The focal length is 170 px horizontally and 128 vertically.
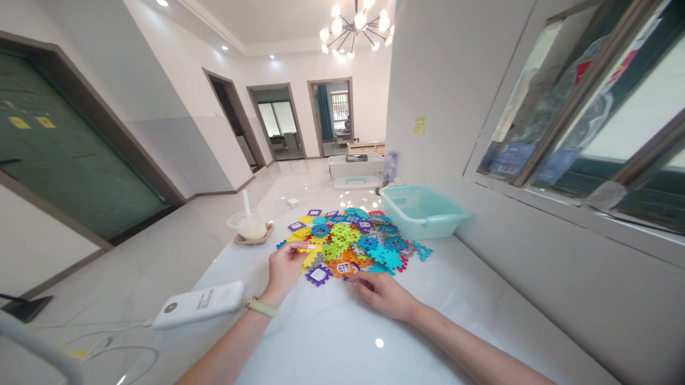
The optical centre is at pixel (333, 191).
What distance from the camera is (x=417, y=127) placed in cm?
61.8

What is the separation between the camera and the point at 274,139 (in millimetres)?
6842

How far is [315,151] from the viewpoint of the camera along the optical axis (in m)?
4.307

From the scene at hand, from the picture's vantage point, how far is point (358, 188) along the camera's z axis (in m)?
0.905

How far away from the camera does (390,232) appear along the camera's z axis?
49.9 cm

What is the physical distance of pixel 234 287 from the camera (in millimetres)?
370

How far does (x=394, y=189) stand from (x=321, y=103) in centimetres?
708.7

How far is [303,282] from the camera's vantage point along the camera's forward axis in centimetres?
39.2

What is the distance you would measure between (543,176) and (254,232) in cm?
69.6

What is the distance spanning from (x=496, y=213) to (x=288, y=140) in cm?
755.8

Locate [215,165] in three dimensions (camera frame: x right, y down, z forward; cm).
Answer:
(-173.7, -50.4, 244.1)

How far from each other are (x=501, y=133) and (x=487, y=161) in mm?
83

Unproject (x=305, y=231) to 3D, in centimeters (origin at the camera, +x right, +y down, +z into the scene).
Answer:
(-9.3, 17.4, 54.5)

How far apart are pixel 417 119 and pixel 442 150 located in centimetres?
17.8

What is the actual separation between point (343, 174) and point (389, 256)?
0.757 m

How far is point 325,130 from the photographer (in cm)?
719.4

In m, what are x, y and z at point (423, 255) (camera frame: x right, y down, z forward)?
(0.233, 0.218, 0.430)

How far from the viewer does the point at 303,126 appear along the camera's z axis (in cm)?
398.3
